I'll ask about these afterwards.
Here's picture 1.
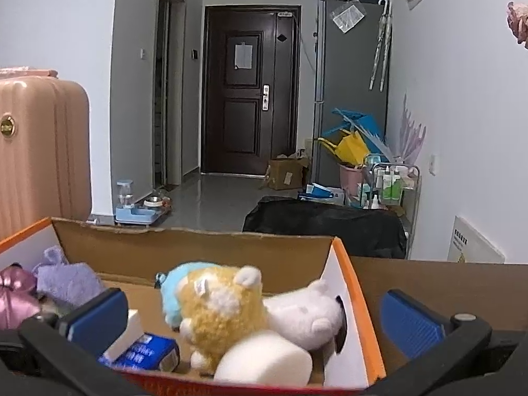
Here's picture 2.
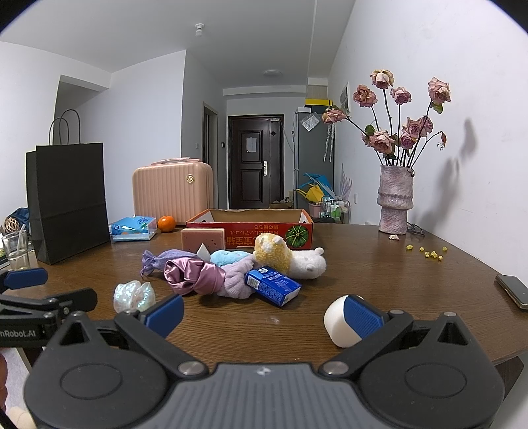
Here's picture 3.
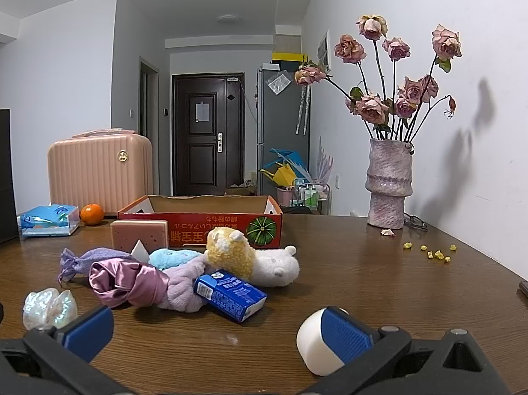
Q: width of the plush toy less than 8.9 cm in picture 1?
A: Yes
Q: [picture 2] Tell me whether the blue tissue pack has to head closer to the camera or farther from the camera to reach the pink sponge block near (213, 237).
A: farther
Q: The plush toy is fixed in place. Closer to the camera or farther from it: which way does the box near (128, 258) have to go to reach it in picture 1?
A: closer
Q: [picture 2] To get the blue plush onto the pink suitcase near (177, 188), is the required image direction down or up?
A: up
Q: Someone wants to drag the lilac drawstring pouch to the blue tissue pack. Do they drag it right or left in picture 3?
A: right
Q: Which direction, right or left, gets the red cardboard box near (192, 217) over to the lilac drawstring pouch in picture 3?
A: left
